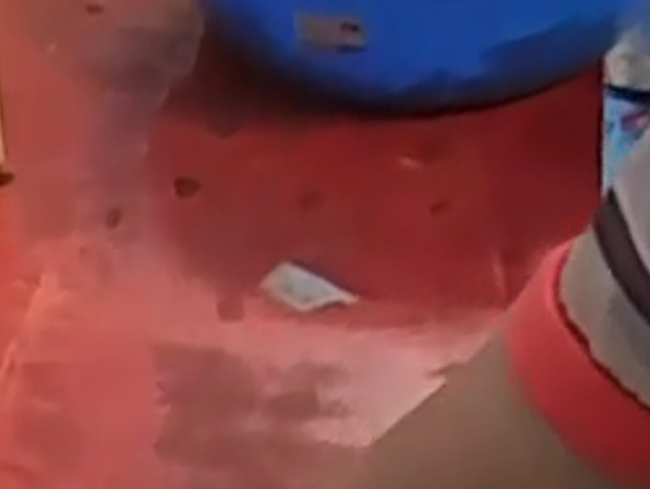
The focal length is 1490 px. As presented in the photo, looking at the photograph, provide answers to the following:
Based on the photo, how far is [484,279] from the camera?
0.684 metres

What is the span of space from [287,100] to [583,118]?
0.149m

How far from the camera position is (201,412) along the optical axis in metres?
0.620

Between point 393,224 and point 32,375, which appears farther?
point 393,224

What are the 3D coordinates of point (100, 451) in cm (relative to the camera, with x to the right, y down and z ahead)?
(-9.2, 8.4, 60.8)

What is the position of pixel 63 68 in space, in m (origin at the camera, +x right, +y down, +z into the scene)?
(-0.148, -0.100, 0.838)

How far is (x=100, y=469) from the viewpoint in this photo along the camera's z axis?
0.601 meters

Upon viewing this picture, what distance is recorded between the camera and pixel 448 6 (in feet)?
2.232

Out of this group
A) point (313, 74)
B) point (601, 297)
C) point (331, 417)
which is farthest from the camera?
point (313, 74)

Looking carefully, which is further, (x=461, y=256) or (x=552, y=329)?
(x=461, y=256)

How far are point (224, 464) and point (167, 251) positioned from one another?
0.479 ft

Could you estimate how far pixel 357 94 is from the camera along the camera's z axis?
76.1cm

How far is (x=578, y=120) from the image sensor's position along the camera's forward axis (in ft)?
2.498

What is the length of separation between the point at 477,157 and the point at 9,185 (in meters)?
0.234

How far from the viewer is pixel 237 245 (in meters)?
0.710

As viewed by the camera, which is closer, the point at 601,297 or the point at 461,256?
the point at 601,297

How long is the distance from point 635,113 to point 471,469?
710 millimetres

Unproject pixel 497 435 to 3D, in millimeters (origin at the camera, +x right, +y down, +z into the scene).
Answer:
(42, 47, 379)

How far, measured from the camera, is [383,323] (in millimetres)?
661

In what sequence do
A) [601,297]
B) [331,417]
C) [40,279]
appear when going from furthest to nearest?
1. [40,279]
2. [331,417]
3. [601,297]

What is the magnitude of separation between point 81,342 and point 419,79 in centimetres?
21.3

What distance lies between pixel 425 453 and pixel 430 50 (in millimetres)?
353

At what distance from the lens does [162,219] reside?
732 millimetres
